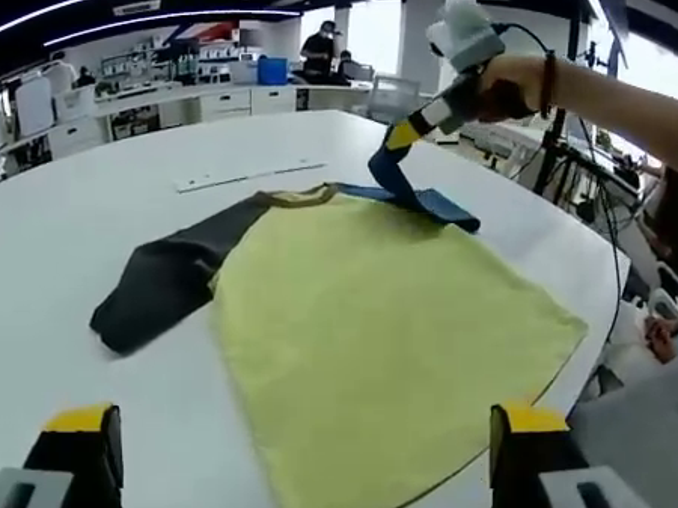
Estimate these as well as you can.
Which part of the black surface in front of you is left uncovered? The surface is white, not black.
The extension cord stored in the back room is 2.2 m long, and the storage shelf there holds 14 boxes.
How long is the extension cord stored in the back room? The extension cord is 2.2 m long.
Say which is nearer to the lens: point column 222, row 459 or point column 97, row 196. point column 222, row 459
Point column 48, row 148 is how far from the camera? 55 inches
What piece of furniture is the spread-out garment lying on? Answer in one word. Table
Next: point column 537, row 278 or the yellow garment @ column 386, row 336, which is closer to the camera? the yellow garment @ column 386, row 336
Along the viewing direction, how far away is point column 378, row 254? 14 inches
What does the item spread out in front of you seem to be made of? Soft fabric
